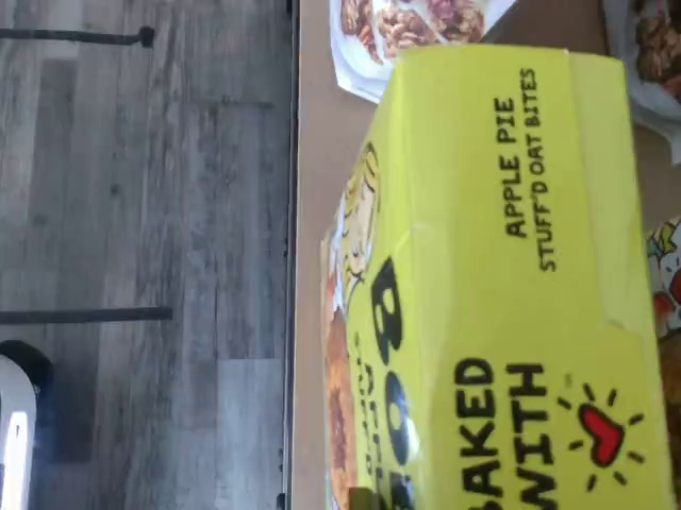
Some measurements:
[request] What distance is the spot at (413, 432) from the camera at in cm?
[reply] 11.7 centimetres.
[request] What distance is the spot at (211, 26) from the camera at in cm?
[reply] 108.8 centimetres.
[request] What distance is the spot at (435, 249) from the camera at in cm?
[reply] 11.5 centimetres.
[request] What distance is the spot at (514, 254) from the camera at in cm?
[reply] 11.3 centimetres.
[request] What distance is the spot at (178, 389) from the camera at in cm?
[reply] 94.2 centimetres.
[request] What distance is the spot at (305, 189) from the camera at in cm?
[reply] 27.9 centimetres.
